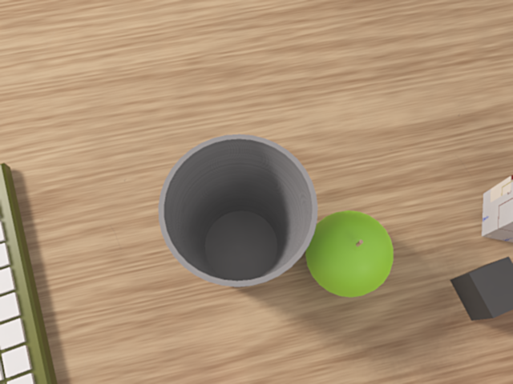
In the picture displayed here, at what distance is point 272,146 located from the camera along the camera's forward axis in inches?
10.49

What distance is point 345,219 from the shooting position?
0.313m

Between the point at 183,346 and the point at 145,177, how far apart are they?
13.6 cm

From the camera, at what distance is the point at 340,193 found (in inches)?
14.67

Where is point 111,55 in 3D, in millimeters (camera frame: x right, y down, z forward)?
(-129, -122, 411)

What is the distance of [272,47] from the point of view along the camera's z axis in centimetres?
41.6

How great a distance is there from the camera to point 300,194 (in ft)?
0.900

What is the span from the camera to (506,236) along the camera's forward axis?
1.151ft

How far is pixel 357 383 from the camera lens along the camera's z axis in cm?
32.7

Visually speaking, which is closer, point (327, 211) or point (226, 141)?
point (226, 141)

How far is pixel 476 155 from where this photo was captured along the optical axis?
38.5 centimetres

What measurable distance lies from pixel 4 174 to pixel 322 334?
0.272 meters

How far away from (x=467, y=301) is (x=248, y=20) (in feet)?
0.988

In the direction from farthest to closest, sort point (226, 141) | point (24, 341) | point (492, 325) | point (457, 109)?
point (457, 109) → point (492, 325) → point (24, 341) → point (226, 141)

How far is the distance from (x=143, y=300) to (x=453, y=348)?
230 millimetres

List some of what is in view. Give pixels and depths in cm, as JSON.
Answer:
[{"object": "cup", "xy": [237, 210], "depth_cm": 36.2}]

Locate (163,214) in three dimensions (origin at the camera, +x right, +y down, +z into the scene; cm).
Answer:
(-5.1, 1.2, 25.3)
